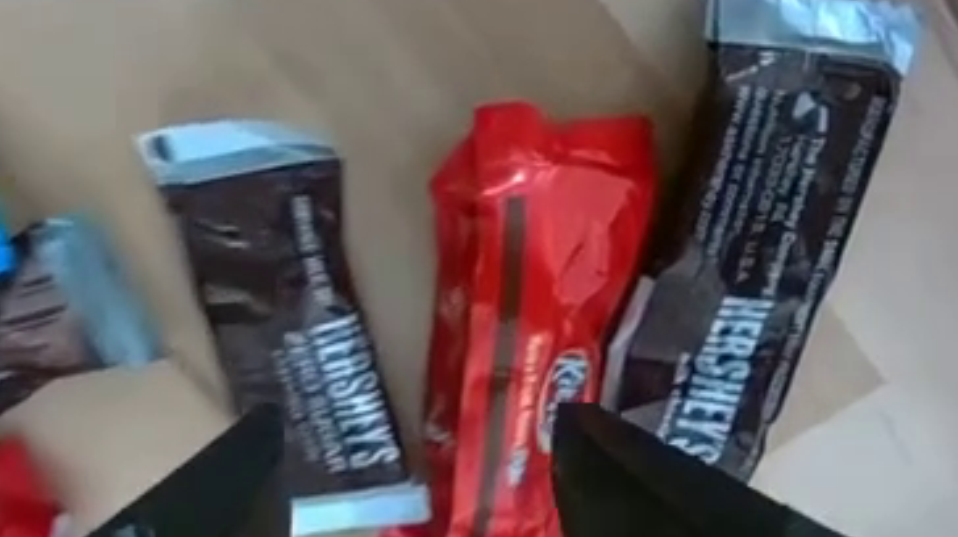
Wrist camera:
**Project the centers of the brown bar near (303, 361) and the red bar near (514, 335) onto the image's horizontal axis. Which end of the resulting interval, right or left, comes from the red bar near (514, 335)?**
right

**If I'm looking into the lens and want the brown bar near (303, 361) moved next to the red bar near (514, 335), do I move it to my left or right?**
left

